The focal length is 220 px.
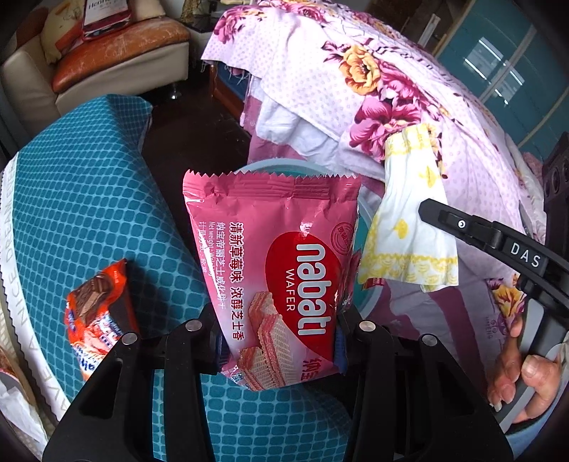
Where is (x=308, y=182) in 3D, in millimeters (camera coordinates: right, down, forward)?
(11, -17, 75)

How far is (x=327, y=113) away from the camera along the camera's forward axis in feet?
1.083

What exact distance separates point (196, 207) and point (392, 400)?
0.087 meters

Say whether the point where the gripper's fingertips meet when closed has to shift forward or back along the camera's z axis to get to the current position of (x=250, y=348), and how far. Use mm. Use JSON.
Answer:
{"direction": "back", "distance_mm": 53}

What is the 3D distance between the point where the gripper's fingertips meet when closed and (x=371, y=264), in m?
0.078

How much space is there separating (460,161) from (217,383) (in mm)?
373

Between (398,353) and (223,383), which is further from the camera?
(223,383)

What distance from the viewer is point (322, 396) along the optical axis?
0.236m

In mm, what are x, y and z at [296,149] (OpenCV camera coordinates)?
(40, -181, 461)

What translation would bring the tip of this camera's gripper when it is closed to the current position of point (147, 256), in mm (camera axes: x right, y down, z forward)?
(-101, -15, 17)

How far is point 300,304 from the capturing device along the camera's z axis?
0.079 m

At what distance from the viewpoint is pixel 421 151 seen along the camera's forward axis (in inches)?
5.71

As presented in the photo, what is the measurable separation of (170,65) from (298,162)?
901 mm

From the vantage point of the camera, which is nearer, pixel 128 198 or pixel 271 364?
pixel 271 364

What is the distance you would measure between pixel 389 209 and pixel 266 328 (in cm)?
13.1

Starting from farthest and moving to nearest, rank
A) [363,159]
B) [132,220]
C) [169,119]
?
1. [169,119]
2. [363,159]
3. [132,220]

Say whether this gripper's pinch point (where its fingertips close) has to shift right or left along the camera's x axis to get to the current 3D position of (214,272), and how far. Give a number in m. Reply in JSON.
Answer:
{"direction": "left", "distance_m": 0.022}

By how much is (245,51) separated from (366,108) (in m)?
0.337

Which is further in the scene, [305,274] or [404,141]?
[404,141]

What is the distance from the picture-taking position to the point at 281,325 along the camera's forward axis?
0.257 feet

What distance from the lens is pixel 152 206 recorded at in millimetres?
168

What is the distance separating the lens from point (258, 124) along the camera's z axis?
421 mm

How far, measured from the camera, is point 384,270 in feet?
0.502

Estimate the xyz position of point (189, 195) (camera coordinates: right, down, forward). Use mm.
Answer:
(-31, -12, 71)

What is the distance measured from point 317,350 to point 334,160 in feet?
1.157

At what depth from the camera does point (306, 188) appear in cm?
7.5

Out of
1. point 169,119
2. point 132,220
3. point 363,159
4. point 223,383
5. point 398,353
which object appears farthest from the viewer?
point 169,119
